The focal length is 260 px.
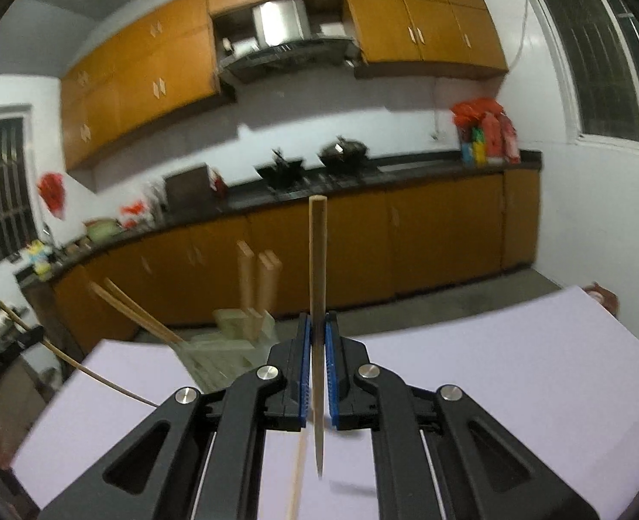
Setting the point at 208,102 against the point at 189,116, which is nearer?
the point at 208,102

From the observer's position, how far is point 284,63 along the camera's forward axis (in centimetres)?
137.4

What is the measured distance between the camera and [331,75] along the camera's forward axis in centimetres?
160.4

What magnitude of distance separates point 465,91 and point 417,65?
617 millimetres

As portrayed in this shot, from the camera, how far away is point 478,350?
36.8 centimetres

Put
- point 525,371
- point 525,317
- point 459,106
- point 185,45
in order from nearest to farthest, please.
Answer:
1. point 525,371
2. point 525,317
3. point 185,45
4. point 459,106

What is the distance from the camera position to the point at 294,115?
1.718 meters

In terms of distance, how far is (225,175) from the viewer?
6.116 feet

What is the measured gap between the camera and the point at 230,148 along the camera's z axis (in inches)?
70.59

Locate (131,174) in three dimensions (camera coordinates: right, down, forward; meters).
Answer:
(-1.661, -0.744, 1.825)

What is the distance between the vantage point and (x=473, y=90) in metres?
1.590

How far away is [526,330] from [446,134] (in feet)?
6.160

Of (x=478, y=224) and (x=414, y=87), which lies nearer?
(x=478, y=224)

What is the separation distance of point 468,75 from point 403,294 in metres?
1.789

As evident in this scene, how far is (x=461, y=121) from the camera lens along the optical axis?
1.598 m

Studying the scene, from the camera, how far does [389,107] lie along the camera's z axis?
168.8 cm

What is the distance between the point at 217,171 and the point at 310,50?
1107 mm

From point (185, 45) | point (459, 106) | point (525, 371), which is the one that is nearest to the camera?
point (525, 371)

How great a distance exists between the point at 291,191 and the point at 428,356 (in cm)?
124.8

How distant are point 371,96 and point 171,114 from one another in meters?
1.447

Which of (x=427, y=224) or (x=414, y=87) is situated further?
(x=414, y=87)

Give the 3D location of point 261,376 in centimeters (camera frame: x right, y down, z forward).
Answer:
(-1.7, 3.6, 7.4)

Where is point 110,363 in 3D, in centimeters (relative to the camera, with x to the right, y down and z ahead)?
(-50.7, 25.5, 45.8)
